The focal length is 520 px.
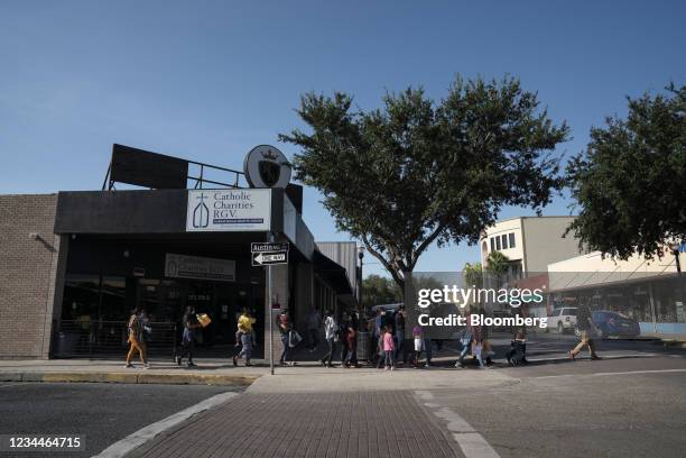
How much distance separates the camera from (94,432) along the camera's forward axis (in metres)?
6.45

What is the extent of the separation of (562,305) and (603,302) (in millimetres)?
3443

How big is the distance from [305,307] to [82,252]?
10487 mm

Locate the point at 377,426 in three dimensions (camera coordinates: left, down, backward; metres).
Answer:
(-0.46, 2.66, -7.10)

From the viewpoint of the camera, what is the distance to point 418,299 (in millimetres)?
18125

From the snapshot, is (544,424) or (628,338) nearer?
(544,424)

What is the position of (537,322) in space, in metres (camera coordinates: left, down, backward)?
(-7.16, 3.45, -19.30)

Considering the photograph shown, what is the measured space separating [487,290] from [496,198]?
329 cm

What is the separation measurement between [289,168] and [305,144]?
3.54 feet

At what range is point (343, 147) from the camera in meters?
18.8

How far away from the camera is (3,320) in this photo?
52.4 feet

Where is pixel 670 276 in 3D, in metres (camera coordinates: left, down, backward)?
(-16.26, 2.36, -25.98)

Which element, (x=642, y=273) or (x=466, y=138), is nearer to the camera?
(x=466, y=138)

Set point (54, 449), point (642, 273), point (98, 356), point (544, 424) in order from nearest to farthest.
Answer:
point (54, 449) < point (544, 424) < point (98, 356) < point (642, 273)

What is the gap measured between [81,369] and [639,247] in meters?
20.8

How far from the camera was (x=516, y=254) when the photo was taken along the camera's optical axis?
65.6 meters

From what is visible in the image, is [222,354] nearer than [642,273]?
Yes

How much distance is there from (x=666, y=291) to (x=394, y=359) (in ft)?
52.0

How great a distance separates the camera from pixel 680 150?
1784 centimetres

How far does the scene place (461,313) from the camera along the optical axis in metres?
18.0

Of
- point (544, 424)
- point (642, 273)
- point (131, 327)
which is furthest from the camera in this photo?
point (642, 273)

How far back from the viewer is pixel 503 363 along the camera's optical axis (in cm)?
1653

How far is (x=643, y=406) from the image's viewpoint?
835 cm
